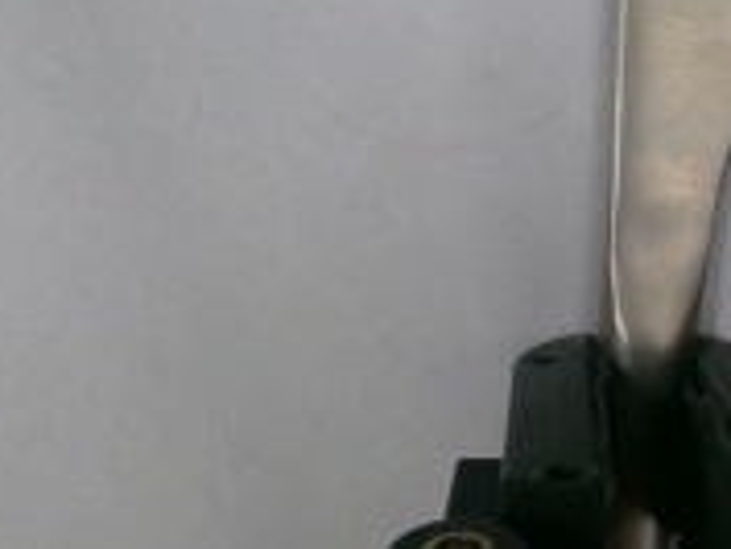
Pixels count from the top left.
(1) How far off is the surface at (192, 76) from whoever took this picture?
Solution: ~4.1 in
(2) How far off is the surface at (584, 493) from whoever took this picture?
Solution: ~2.6 in
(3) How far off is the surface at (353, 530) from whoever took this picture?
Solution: ~4.3 in
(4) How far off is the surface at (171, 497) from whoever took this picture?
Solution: ~4.4 in
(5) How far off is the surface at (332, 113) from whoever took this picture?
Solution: ~4.0 in
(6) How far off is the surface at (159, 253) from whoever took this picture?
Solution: ~4.2 in
